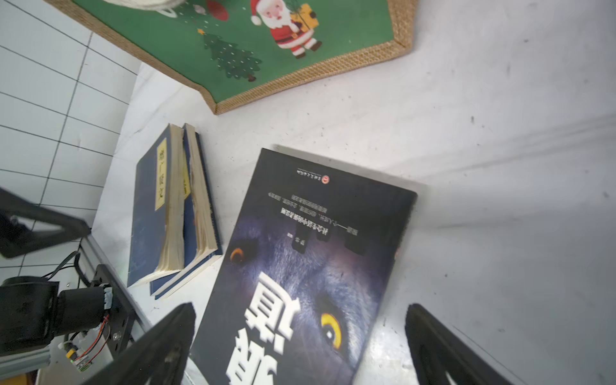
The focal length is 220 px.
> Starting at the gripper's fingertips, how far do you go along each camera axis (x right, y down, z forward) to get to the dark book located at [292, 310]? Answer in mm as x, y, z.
-6, 36, 73
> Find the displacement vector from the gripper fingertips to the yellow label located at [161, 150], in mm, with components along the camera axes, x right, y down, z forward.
-194, -106, 208
